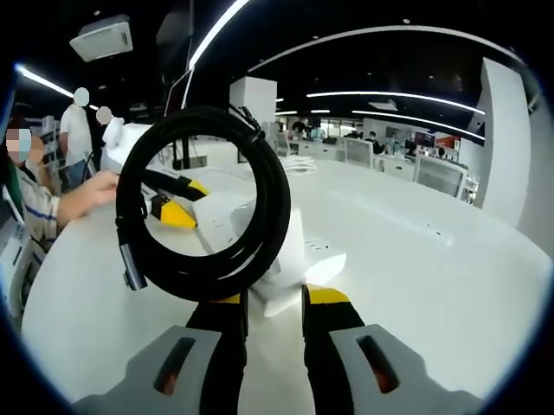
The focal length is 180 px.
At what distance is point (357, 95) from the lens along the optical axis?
423.7cm

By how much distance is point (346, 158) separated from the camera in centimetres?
234.6

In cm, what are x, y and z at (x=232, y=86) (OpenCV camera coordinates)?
(-128.5, -349.0, 445.4)

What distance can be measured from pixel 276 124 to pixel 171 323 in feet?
14.143

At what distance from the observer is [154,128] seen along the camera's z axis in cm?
7.2

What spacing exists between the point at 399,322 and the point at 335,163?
2.727 ft

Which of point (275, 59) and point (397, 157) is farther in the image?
point (275, 59)

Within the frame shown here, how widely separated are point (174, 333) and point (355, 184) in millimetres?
532

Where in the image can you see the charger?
(286, 259)

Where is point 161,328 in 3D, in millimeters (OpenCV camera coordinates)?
(-84, 91, 91)

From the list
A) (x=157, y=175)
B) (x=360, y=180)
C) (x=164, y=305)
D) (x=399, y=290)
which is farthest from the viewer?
(x=360, y=180)

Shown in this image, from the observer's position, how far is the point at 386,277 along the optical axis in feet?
0.505

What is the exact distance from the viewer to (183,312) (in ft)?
0.360

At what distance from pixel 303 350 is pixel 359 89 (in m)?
5.369

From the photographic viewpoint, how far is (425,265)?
0.161m

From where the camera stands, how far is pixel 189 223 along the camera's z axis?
0.211 meters

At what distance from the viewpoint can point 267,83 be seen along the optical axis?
4.318 meters

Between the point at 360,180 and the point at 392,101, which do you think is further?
the point at 392,101
